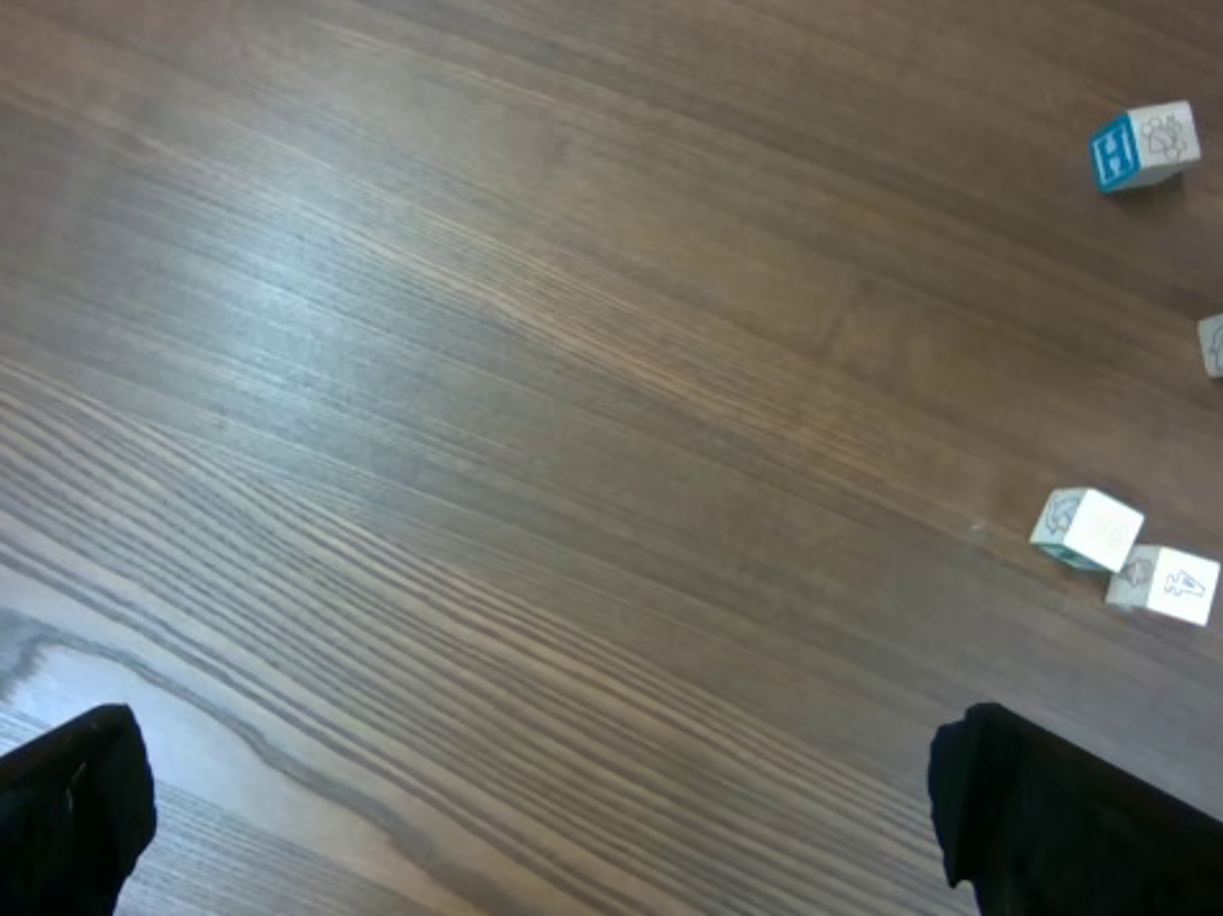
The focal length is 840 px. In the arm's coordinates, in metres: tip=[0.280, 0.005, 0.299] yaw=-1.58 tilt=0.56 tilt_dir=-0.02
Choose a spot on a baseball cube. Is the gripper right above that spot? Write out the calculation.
Baseball cube: at (1085, 529)
Spot straight below the gripper: (545, 589)
Gap right in the image ≈ 0.250 m
Gap up in the image ≈ 0.031 m
Image right, in the arm's axes = (cos(yaw), sin(yaw)) = (cos(-1.58), sin(-1.58)) = (-0.009, -1.000)
Image up, in the arm's axes = (-sin(yaw), cos(yaw)) = (1.000, -0.009)
Move = gap right * image right + gap up * image up = 0.250 * (-0.009, -1.000) + 0.031 * (1.000, -0.009) = (0.029, -0.250) m
New position = tip + move = (0.280, 0.005) + (0.029, -0.250) = (0.309, -0.245) m
Distance to move = sqrt(0.029^2 + (-0.250)^2) = 0.252 m
Lined up (within 0.02 m)? 0.252 >= 0.02, so no
